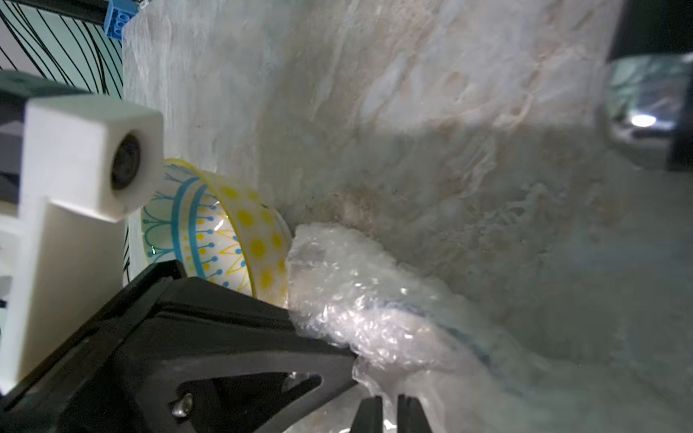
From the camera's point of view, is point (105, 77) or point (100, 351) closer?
point (100, 351)

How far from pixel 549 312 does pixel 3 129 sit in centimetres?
17.6

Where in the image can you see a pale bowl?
(222,235)

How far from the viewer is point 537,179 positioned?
0.397ft

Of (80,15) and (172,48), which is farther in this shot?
(80,15)

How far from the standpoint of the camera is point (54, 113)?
10.3cm

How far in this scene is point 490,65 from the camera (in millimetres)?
134

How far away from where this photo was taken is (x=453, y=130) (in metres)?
0.146

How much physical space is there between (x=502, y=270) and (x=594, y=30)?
84mm

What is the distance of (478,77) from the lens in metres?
0.137

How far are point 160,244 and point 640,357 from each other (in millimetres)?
262

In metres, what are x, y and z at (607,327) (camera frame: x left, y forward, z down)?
(-0.087, 0.107, 0.035)

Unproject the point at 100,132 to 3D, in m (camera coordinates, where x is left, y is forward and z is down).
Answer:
(0.068, 0.104, -0.022)

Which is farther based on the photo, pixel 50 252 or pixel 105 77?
pixel 105 77

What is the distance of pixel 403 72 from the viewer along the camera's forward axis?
0.546 ft

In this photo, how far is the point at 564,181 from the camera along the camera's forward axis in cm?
11.4

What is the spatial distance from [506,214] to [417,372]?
65mm

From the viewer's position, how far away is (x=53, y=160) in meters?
0.105
